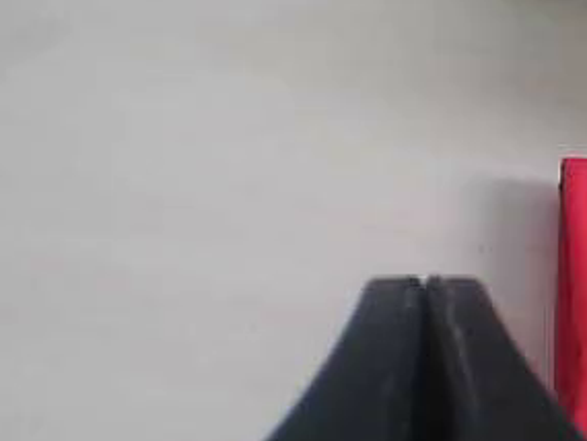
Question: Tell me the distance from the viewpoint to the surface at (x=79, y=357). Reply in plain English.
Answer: The surface at (x=79, y=357) has a depth from the camera of 39 cm.

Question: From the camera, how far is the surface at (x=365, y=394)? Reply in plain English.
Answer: The camera is separated from the surface at (x=365, y=394) by 9 cm.

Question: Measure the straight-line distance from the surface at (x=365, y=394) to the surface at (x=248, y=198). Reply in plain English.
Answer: The straight-line distance between the surface at (x=365, y=394) and the surface at (x=248, y=198) is 37 cm.

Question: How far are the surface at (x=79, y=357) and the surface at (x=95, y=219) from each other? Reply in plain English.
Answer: The distance separating the surface at (x=79, y=357) and the surface at (x=95, y=219) is roughly 8 cm.

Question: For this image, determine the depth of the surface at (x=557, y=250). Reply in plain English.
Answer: The z-distance from the camera to the surface at (x=557, y=250) is 42 cm.

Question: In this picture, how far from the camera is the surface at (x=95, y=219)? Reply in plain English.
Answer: The range from the camera to the surface at (x=95, y=219) is 45 cm.

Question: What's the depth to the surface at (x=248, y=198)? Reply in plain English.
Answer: The depth of the surface at (x=248, y=198) is 46 cm.

